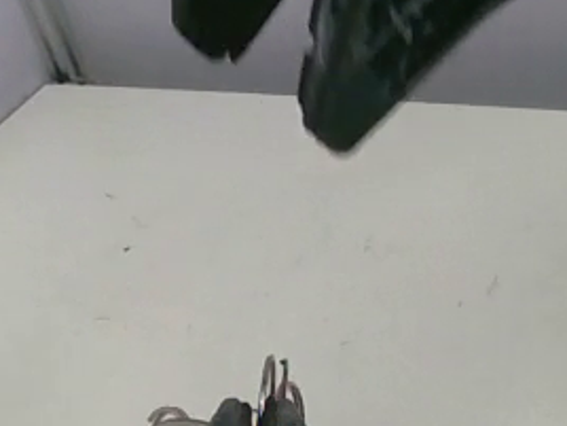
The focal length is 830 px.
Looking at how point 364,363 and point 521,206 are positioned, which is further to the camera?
point 521,206

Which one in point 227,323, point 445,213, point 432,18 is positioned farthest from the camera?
point 445,213

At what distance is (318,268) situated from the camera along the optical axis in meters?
0.567

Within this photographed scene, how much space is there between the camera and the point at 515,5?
689 millimetres

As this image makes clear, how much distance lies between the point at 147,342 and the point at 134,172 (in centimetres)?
21.2

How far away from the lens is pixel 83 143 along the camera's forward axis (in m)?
0.776

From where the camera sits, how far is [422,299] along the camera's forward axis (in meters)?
0.522

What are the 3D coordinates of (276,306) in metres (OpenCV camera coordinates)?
(-0.005, 0.062, 0.544)

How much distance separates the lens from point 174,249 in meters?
0.619

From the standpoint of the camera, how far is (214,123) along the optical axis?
75.2cm

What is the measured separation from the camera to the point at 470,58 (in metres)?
0.736

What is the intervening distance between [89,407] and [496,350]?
24.9cm

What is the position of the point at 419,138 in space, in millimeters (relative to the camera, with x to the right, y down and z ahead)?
(106, -56, 665)

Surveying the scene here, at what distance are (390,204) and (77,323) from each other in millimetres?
238

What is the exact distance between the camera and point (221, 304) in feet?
1.831

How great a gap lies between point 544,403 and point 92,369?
11.07 inches

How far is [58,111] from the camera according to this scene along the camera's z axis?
838mm

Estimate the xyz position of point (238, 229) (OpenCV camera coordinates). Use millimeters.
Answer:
(-34, 14, 619)

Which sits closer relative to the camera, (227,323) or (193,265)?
(227,323)

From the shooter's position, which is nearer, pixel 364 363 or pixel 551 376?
pixel 551 376

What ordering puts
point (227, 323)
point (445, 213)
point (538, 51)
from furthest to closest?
point (538, 51)
point (445, 213)
point (227, 323)

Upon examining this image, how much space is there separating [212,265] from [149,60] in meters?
0.375

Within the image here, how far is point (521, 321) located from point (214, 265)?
0.217m
